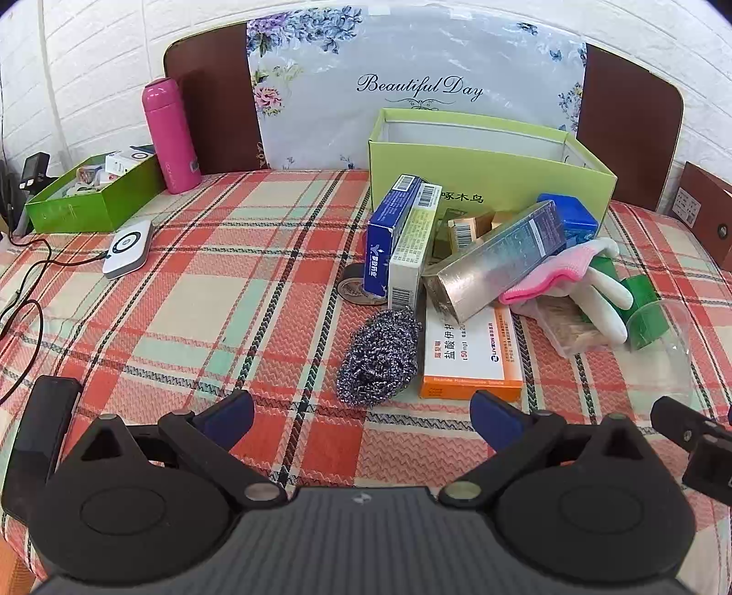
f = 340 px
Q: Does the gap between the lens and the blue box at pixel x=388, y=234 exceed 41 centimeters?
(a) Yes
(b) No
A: b
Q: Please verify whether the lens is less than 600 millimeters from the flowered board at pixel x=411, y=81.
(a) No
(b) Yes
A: b
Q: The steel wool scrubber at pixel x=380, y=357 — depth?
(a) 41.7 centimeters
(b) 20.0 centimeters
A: b
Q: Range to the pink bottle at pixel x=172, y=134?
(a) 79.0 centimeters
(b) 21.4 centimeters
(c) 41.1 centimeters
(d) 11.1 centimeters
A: c
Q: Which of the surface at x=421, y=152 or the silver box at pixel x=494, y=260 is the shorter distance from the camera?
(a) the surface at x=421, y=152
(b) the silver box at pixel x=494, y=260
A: b
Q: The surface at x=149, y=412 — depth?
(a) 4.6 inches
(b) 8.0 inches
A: b
